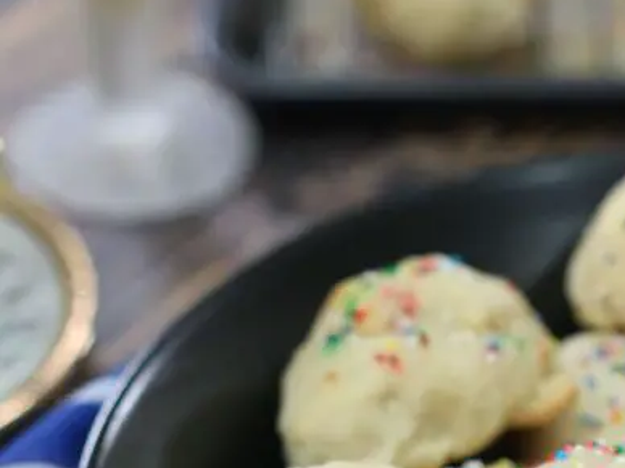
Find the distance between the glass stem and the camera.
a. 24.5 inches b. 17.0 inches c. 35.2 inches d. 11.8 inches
a
